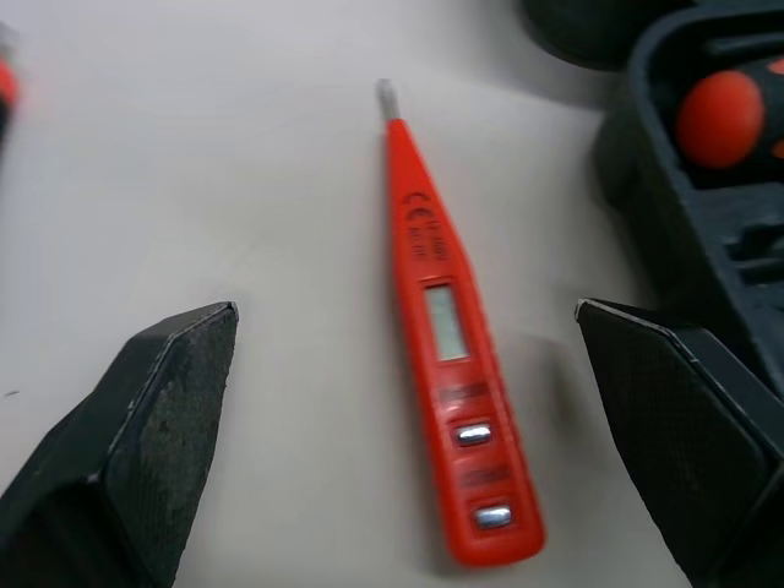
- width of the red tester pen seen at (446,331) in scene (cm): 1.7
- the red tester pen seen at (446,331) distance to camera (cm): 10.0
